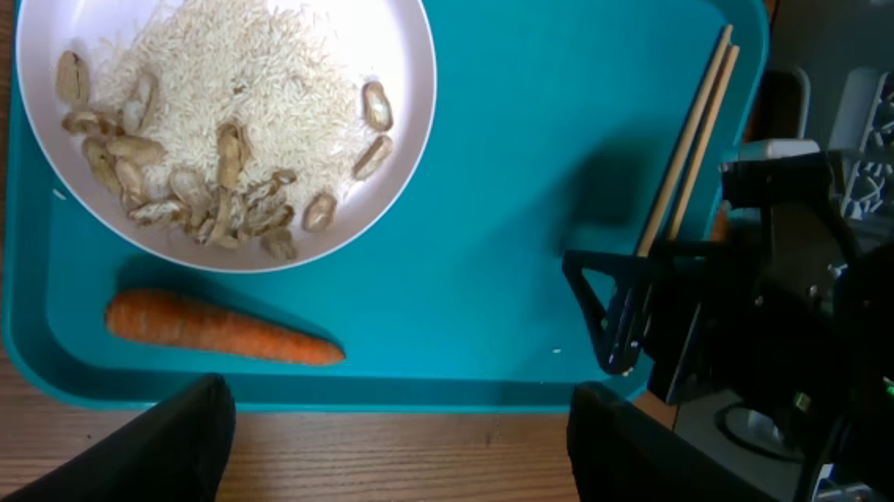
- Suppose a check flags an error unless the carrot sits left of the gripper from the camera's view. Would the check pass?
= yes
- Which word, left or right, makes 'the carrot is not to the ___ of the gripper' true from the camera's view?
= right
